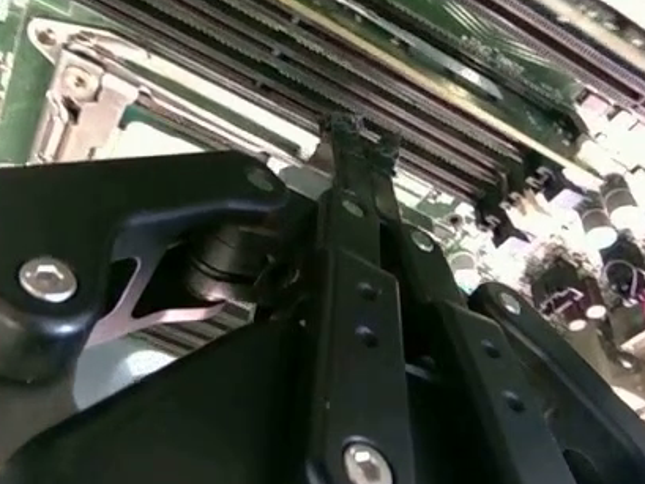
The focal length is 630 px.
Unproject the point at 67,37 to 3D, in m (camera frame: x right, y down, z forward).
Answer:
(-0.065, -0.052, 0.155)

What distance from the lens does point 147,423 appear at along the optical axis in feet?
0.213

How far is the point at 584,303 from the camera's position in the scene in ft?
0.653

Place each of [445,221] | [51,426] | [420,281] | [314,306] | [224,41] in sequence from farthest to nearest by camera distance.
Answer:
[445,221] > [224,41] > [420,281] > [314,306] > [51,426]

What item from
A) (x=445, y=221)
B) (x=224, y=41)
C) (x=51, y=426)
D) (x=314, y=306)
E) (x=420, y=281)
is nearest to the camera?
(x=51, y=426)

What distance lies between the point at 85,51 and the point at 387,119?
3.14 inches

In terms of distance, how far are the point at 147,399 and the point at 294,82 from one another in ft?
0.358

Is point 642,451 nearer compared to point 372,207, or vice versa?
point 642,451

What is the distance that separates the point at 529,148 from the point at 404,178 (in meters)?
0.036

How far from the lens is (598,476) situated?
0.308 ft

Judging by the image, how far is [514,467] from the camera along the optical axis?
0.237 feet

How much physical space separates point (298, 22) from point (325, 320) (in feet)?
0.289

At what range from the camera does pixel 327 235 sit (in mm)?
105

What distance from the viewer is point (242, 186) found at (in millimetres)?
108

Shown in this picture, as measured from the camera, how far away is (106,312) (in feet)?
0.304

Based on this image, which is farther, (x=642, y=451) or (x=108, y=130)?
(x=108, y=130)

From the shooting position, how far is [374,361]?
7.9 cm

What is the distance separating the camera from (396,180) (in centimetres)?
18.3

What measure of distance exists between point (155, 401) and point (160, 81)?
0.113 metres

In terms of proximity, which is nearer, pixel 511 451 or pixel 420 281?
pixel 511 451

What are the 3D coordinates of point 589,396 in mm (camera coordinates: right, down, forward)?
(41, 24, 100)

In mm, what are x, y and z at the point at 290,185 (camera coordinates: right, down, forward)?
(-6, -12, 126)
